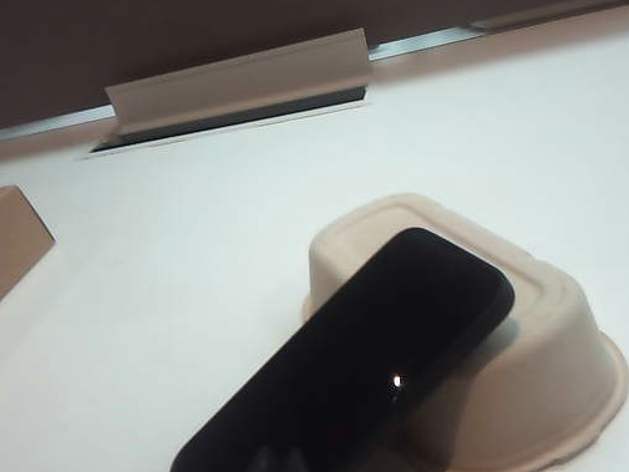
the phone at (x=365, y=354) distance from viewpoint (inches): 8.9
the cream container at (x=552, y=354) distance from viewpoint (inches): 8.7
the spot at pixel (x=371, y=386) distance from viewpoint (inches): 8.4
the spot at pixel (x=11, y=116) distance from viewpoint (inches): 35.6
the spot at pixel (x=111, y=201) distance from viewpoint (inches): 23.8
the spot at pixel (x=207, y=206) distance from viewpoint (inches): 20.8
